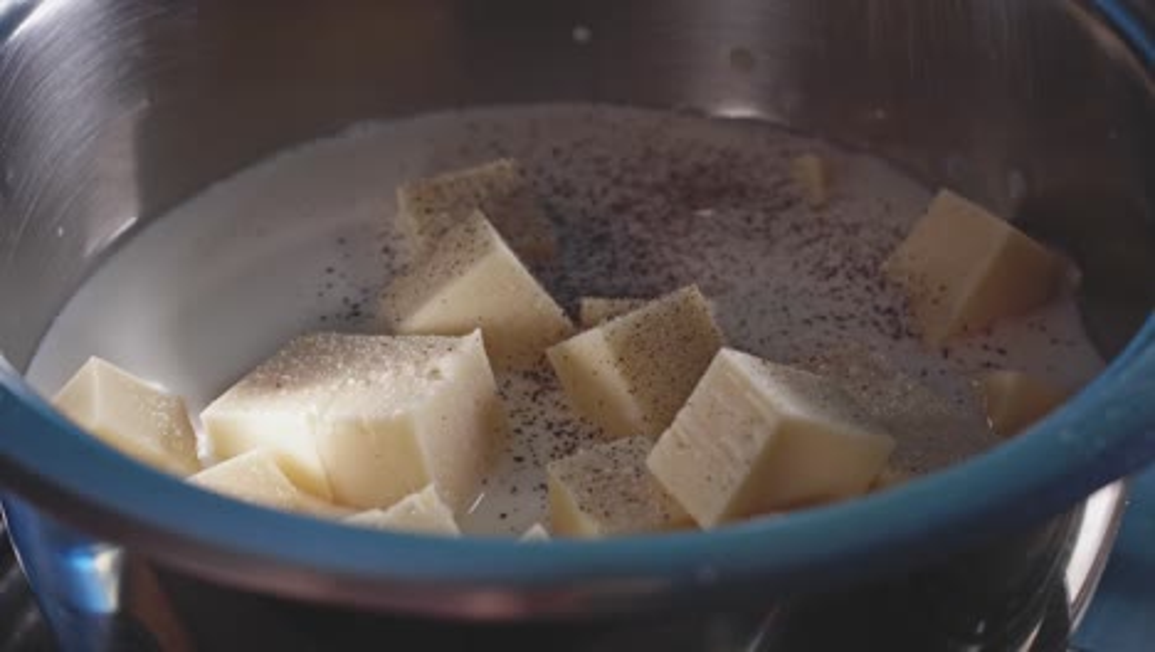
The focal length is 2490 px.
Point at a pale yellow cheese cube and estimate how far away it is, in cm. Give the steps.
Location: (368, 416)
Endpoints: (203, 413), (502, 418)
Span in the image = √((502 - 203)² + (418 - 413)²) = 299 px
Real span ≈ 4.8 cm
Depth = focal length · real span / span in the image = 2490 · 4.8 / 299 = 40.0 cm
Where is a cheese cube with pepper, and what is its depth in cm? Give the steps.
Location: (477, 297)
Endpoints: (405, 275), (571, 329)
Span in the image = √((571 - 405)² + (329 - 275)²) = 175 px
Real span ≈ 3.0 cm
Depth = focal length · real span / span in the image = 2490 · 3.0 / 175 = 42.7 cm
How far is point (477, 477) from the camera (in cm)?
40.8
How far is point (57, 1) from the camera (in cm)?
44.1
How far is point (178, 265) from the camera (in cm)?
46.7
